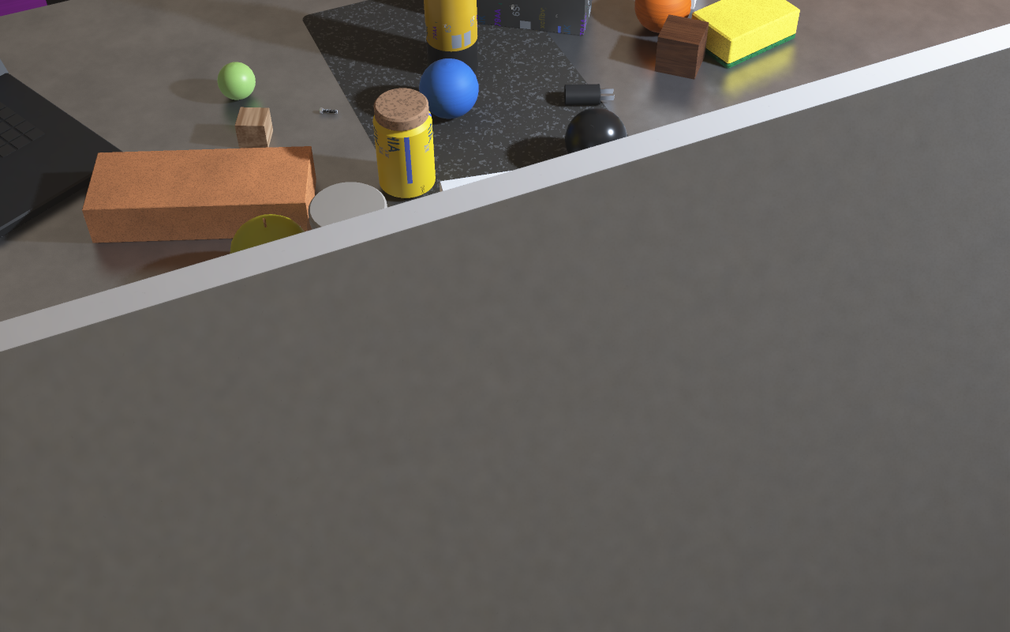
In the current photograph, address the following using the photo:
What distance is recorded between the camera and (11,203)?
53.23 inches

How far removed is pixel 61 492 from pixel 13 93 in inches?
36.17

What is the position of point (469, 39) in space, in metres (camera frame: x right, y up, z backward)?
(-0.041, 0.317, -1.482)

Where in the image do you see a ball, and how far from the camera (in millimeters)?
[236, 80], 1459 millimeters

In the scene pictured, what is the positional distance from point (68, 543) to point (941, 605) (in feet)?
3.217

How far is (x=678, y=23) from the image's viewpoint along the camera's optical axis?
150.5cm

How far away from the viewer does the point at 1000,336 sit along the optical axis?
1.021 m

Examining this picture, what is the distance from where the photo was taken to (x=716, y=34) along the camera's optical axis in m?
1.512

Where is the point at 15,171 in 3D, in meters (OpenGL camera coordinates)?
(-0.527, 0.155, -1.387)

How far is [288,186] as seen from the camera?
1314mm

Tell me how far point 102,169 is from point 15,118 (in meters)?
0.189

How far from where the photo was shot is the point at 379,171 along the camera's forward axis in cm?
135.6

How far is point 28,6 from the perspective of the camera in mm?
2505

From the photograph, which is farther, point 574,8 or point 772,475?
point 574,8

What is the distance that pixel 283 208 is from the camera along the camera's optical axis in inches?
51.25

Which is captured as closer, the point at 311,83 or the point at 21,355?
the point at 21,355

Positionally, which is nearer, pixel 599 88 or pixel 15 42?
pixel 599 88

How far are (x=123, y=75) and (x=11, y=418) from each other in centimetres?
96.1
